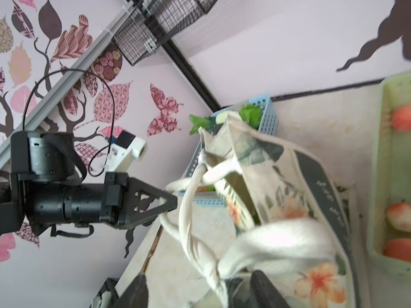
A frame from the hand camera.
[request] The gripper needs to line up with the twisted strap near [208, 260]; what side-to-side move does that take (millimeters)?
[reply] 10 mm right
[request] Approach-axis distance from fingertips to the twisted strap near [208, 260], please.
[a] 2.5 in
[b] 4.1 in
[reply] a
